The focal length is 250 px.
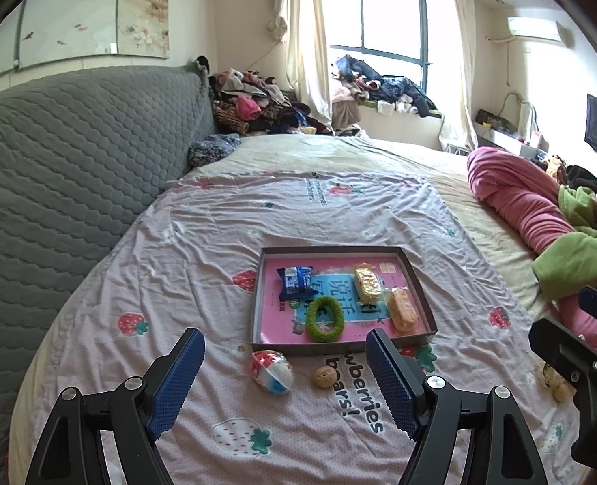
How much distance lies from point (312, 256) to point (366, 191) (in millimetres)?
399

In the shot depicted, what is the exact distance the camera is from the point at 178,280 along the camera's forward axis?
0.474m

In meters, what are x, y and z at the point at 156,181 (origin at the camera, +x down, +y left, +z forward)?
(-0.255, 0.562, 0.871)

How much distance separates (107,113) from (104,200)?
1.024 feet

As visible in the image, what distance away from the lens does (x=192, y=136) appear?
3.848 ft

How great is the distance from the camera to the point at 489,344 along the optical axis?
333mm

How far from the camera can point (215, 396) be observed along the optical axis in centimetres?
28.5

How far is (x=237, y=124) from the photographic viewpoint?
1530mm

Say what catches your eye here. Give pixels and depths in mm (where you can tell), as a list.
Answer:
- green fuzzy hair tie [324,318]
- red-and-white plastic egg capsule [271,371]: 289 mm
- strawberry-print bedsheet [209,270]: 501 mm
- walnut [325,376]: 309 mm
- blue snack packet [295,281]: 450 mm
- shallow cardboard tray [422,299]: 413 mm

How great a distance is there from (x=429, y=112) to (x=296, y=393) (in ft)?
10.191

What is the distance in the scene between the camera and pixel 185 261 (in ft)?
1.704

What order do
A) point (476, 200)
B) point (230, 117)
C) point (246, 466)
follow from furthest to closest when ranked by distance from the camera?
point (230, 117) > point (476, 200) > point (246, 466)

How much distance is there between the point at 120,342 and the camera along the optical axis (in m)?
0.330

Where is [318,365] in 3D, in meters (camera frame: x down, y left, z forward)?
(0.184, -0.032, 0.345)

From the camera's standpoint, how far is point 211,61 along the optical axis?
6.217 ft

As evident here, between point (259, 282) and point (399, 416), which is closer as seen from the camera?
point (399, 416)

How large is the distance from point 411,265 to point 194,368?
473mm

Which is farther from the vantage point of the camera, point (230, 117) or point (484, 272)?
point (230, 117)
